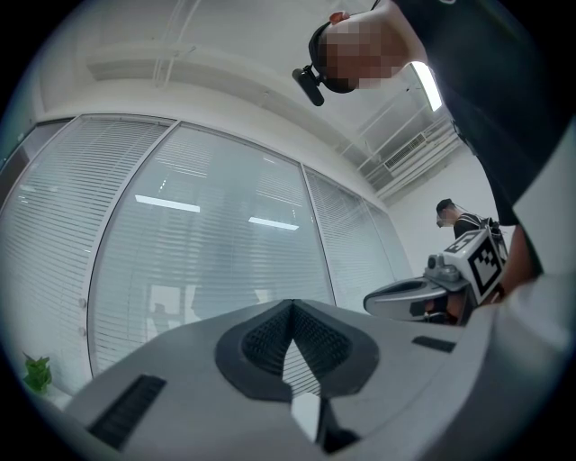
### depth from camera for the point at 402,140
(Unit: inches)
~81.9 in

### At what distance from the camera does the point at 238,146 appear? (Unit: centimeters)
~92.2 cm

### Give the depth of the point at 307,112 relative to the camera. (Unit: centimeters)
~179.5 cm

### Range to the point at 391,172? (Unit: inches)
~92.2 in

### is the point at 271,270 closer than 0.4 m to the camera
No

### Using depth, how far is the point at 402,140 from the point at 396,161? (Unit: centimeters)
~56.7 cm

